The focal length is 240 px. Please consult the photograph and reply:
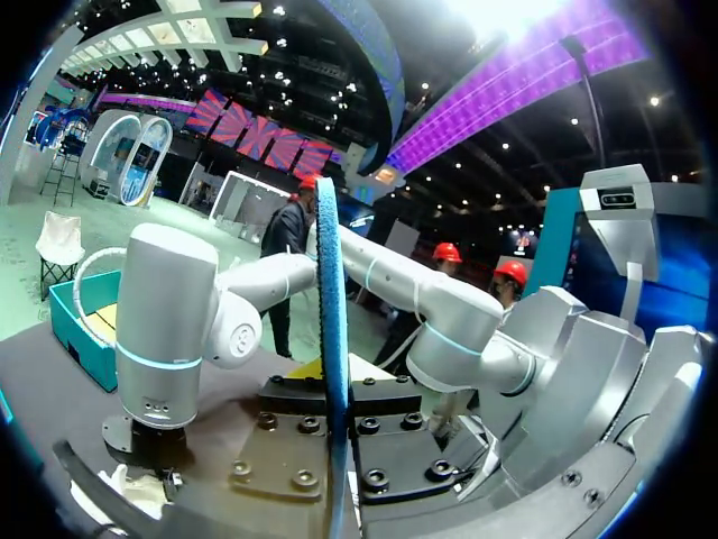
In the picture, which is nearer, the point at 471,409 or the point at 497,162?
the point at 471,409

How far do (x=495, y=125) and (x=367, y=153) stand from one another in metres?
3.92

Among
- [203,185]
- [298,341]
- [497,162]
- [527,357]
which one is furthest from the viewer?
[203,185]

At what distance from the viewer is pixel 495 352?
0.36 m

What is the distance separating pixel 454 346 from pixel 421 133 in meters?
6.23

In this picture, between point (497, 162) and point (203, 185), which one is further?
point (203, 185)

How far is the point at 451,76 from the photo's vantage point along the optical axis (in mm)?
3250

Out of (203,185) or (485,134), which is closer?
(485,134)

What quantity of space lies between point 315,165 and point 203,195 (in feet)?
13.01

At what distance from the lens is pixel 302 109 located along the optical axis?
6130mm

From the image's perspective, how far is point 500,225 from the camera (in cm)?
677.1

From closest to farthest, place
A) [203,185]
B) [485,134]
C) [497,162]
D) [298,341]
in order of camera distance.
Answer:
1. [298,341]
2. [485,134]
3. [497,162]
4. [203,185]

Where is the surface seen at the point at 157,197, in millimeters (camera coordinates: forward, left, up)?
(5917, 6687, 2478)

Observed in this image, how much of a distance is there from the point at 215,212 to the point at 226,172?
1382 millimetres

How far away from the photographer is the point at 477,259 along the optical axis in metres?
6.75

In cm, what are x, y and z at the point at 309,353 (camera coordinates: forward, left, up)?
(277.3, 51.6, -103.9)

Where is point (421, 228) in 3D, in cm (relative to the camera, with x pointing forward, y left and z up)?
(692.9, -213.0, 121.9)

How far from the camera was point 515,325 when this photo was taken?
1.512 feet

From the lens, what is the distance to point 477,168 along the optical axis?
5817mm

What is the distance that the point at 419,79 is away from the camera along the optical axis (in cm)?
371.0

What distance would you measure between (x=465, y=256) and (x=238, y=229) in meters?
7.13

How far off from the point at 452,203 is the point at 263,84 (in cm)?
709.9

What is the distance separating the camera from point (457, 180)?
6.69 m
